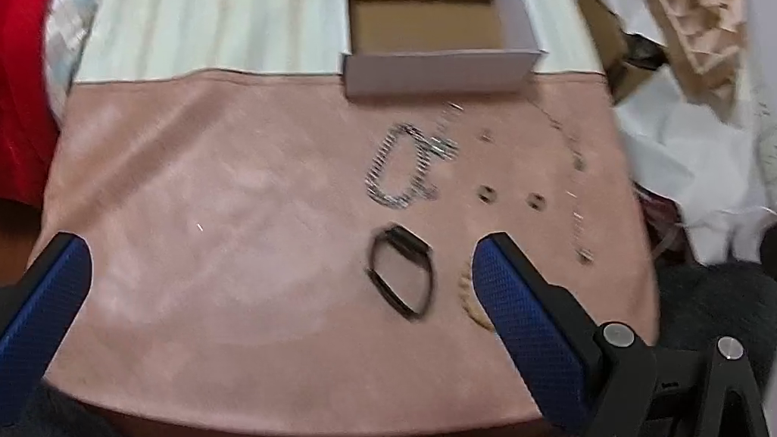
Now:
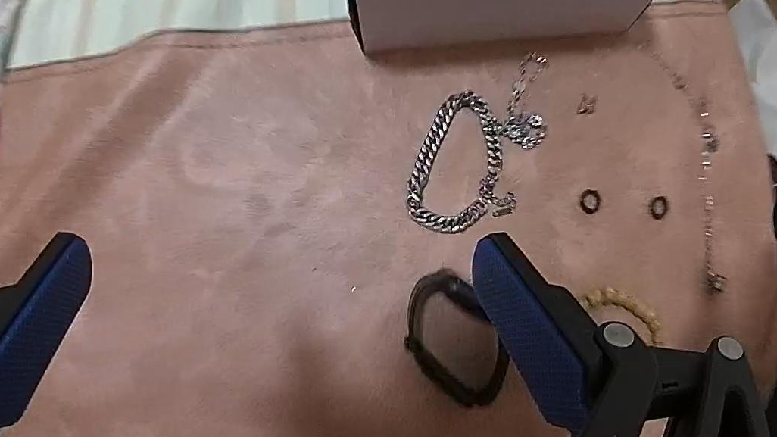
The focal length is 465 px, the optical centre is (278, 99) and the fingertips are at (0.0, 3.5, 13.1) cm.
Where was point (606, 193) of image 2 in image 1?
[499, 191]
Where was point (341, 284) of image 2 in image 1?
[324, 237]
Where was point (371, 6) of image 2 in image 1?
[353, 66]
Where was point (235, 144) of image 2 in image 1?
[256, 146]
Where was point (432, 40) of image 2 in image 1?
[389, 90]
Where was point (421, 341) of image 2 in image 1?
[377, 273]
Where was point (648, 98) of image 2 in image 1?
[532, 133]
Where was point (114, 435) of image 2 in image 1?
[150, 353]
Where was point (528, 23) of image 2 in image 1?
[450, 82]
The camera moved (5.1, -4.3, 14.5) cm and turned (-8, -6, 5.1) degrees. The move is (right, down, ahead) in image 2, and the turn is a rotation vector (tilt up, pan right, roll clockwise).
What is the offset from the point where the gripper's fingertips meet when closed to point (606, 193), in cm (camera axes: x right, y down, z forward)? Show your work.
Same point in image 1: (499, 191)
Lens distortion: too large to triangulate
Estimated depth ≈ 21.2 cm
Right of the camera ≈ 18.5 cm
Down from the camera ≈ 5.3 cm
Offset = (right, down, depth) − fingertips = (18.5, 5.3, 21.2) − (0.0, 3.5, 13.1) = (18.5, 1.8, 8.1) cm
Would closing now pinch that exact spot? no
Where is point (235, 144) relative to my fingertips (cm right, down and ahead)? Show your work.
Same point in image 1: (256, 146)
Lens distortion: small
With the camera's turn undone = (256, 146) rotated by (8, 6, -5.1) degrees = (306, 81)
Parallax in x = 306 − 235 = 71 px
Pixels from centre = 306 − 278 = 28 px
Depth = (focal length × move right − pixels from centre × move ahead) ÷ parallax = (465 × 5.1 − 28 × 14.5) ÷ 71 = (2371.5 − 406) ÷ 71 = 1965.5 ÷ 71 = 27.7 cm
Right of the camera = (x − centre x) × depth ÷ focal length = (235 − 278) × 27.7 ÷ 465 = -2.6 cm
Down from the camera = (y − centre y) × depth ÷ focal length = (144 − 99) × 27.7 ÷ 465 = 2.7 cm
Offset = (right, down, depth) − fingertips = (-2.6, 2.7, 27.7) − (0.0, 3.5, 13.1) = (-2.6, -0.8, 14.6) cm
Would closing now pinch that exact spot? no
